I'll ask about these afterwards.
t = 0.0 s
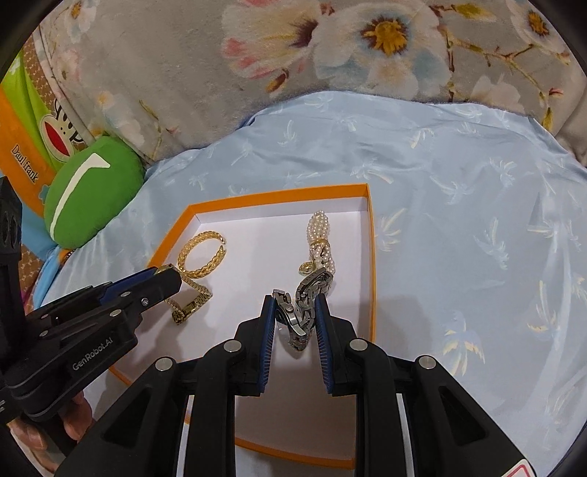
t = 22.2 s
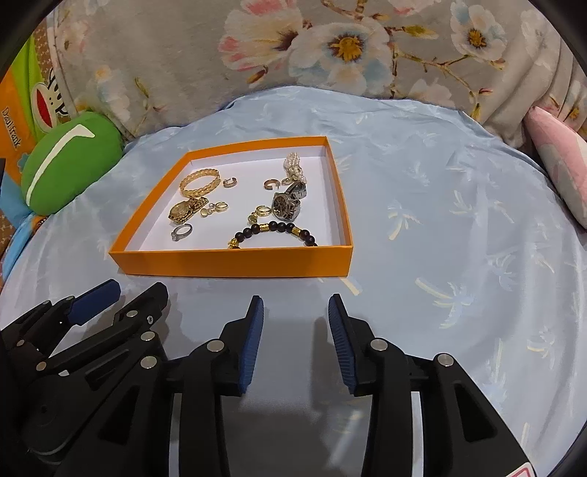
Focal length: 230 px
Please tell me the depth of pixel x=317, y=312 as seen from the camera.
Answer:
About 14 cm
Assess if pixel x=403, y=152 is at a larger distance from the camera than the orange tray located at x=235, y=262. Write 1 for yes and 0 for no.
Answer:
1
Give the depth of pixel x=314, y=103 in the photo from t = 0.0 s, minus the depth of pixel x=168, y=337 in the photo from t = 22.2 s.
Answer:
18 cm
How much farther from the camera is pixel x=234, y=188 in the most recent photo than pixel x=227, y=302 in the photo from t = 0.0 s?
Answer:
8 cm
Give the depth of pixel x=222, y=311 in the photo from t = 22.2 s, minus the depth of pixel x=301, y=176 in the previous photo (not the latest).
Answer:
-13 cm
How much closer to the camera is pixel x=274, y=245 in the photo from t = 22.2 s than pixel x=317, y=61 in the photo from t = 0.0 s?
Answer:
8 cm
